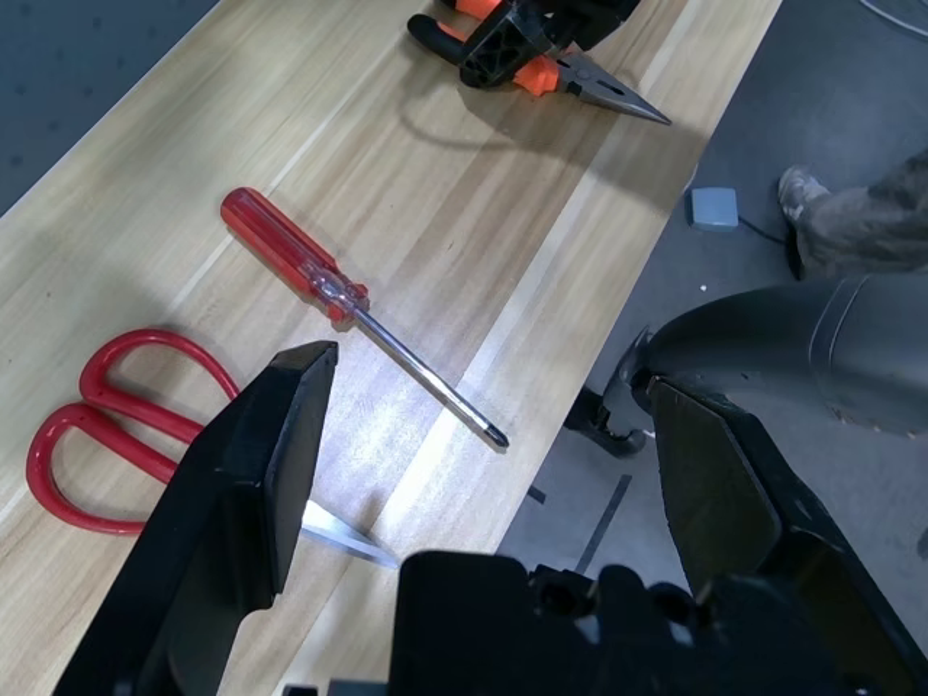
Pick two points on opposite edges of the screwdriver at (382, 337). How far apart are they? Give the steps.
Actual size ≈ 17.9 cm
Edges: (227, 195), (503, 447)
Size in pixels = √((503 - 227)² + (447 - 195)²) = 374 px
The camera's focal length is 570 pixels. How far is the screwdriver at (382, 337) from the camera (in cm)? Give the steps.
Distance from the camera = focal length · actual size / size in pixels = 570 · 17.9 / 374 = 27.3 cm
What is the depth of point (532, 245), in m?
0.296
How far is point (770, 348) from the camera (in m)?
0.403
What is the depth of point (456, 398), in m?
0.267
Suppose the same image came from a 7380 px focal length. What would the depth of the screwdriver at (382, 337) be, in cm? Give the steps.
Distance from the camera = focal length · actual size / size in pixels = 7380 · 17.9 / 374 = 353.2 cm
